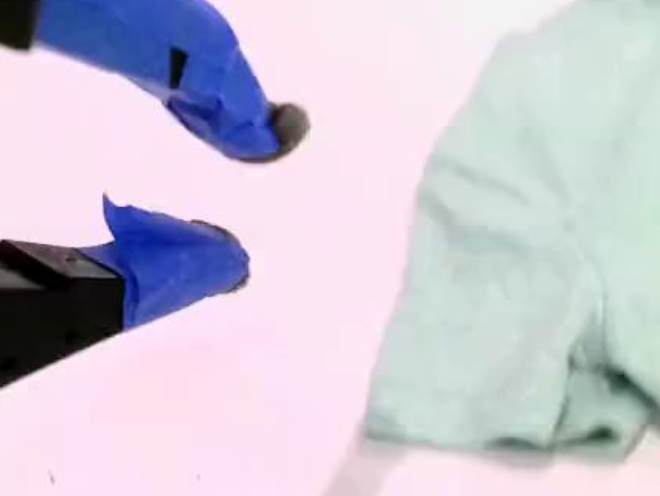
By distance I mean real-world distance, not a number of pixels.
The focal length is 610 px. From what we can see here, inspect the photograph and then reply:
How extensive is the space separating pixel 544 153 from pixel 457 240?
0.035 metres

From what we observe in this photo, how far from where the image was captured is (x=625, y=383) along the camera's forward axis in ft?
0.497

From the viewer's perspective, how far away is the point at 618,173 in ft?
0.560

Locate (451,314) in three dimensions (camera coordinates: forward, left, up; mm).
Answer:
(181, -35, -20)

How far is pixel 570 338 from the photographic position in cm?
15.8

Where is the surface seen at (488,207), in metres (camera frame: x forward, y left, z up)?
(0.187, -0.046, 0.012)

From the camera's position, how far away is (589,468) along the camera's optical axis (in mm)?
143

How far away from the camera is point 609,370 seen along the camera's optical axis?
15.4cm

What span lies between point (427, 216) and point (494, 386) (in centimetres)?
5.9

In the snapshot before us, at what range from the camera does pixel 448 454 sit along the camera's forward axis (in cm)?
16.0

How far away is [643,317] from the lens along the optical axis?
0.499 ft

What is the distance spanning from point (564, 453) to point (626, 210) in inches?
2.53

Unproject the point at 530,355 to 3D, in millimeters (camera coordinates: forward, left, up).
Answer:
(163, -51, -28)

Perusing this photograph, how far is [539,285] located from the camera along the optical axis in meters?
0.170

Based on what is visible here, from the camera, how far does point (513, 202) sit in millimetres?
183

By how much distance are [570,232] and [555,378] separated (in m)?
0.041
